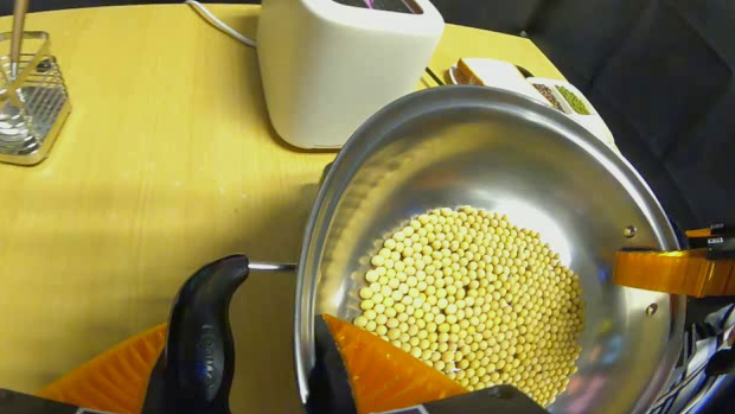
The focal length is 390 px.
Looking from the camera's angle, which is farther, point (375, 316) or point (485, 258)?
point (485, 258)

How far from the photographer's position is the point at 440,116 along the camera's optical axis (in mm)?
199

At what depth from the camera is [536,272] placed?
0.246 metres

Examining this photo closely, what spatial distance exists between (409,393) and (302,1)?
27.1 cm

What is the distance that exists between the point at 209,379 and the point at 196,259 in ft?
0.625

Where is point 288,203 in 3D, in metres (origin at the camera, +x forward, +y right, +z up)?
(0.326, -0.068, 0.003)

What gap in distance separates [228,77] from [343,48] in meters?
0.197

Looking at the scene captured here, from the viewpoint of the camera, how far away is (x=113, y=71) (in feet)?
1.087

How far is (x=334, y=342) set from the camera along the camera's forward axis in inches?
4.87

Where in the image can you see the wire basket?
(11, 97)

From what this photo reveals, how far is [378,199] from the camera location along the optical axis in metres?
0.205

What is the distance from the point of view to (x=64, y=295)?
20.8 centimetres

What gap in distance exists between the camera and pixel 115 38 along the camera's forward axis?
14.14 inches

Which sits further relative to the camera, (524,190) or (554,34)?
(554,34)

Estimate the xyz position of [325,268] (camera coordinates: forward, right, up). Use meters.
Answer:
(0.173, -0.018, -0.032)

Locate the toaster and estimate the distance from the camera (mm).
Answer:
(340, 42), 245 mm

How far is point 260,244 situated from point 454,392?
0.231m

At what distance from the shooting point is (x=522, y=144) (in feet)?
0.784

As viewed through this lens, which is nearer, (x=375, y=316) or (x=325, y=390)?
(x=325, y=390)
